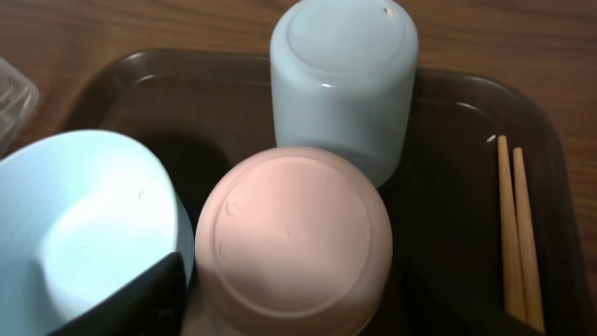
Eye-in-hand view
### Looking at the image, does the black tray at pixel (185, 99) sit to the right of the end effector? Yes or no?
no

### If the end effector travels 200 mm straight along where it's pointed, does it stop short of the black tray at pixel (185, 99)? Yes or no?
no

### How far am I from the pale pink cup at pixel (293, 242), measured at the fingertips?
roughly 2.0 cm

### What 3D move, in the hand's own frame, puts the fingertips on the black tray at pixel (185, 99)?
left by 8.0 cm / up by 2.5 cm / forward by 14.5 cm

